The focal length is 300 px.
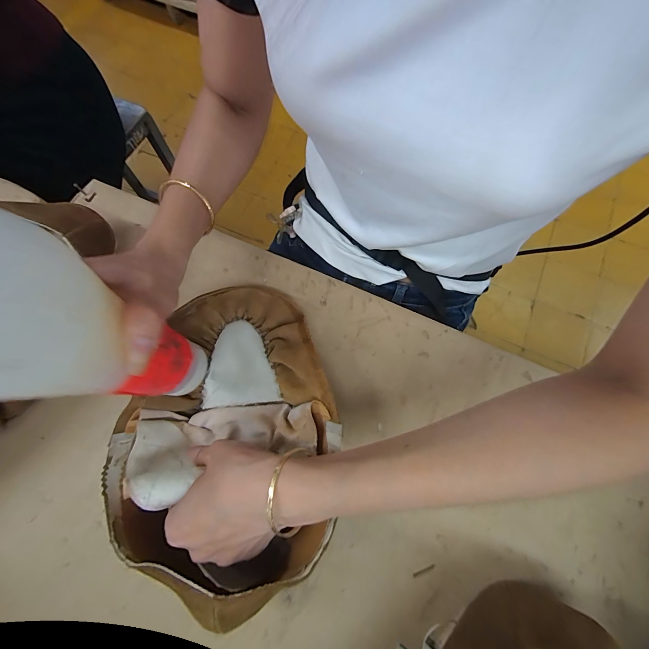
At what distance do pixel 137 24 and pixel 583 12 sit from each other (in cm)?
220.9

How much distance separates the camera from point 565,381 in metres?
0.18

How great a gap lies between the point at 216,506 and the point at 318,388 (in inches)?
4.01

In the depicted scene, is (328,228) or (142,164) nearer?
(328,228)

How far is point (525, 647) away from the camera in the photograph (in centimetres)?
18.0

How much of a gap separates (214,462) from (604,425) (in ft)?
0.77

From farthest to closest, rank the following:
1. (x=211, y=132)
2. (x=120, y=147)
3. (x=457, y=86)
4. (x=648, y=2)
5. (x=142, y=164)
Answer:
(x=142, y=164) → (x=120, y=147) → (x=211, y=132) → (x=457, y=86) → (x=648, y=2)

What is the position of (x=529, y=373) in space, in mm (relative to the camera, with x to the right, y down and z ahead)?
(204, 49, 297)

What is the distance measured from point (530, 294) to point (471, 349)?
1.05 meters

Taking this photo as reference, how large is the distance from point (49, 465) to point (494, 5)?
44.3cm

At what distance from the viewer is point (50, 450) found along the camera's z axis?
11.10 inches

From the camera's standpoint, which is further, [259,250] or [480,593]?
[259,250]

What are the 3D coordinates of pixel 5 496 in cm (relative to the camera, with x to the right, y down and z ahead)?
(-28.6, 15.4, 26.9)

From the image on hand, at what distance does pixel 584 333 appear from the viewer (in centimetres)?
103.1

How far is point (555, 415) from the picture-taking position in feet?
0.54

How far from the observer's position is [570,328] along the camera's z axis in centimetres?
104.6

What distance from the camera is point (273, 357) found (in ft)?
0.89

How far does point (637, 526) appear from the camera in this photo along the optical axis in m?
0.26

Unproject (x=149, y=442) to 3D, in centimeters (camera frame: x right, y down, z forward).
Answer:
(-14.1, 9.5, 24.0)

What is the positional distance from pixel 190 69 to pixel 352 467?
209.0 centimetres

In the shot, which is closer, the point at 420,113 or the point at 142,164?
the point at 420,113

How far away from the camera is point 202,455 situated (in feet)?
0.78

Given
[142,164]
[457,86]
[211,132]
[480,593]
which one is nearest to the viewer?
[457,86]
